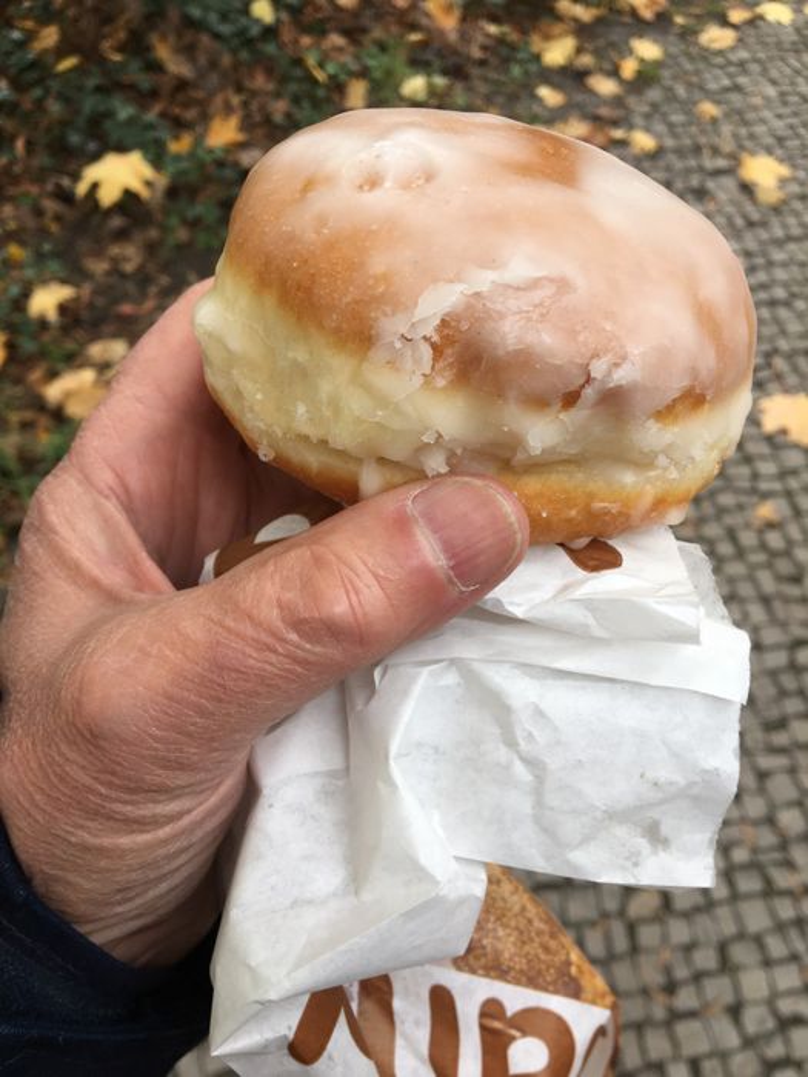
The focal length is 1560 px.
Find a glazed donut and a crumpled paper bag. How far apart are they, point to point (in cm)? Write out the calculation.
Glazed donut: pixel (477, 322), depth ≈ 25.6 cm
Crumpled paper bag: pixel (488, 773), depth ≈ 27.7 cm
Offset across the image ≈ 7.7 cm
Depth offset = 27.7 − 25.6 = 2.1 cm
Total distance = √(offset across the image² + depth offset²) = √(7.7² + 2.1²) = 8.0 cm
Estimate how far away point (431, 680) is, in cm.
27.7
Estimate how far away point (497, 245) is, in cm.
25.8
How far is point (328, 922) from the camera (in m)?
0.27
